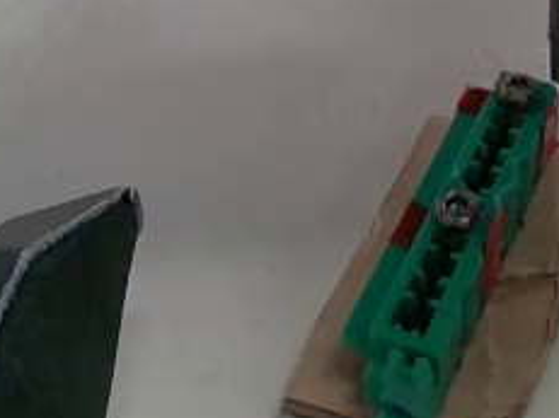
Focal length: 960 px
The small green-topped rectangular block: how wide? About 1.3 centimetres.
Estimate the camera's range to the small green-topped rectangular block. About 10.8 centimetres.
how long the small green-topped rectangular block in real life About 4.6 centimetres.
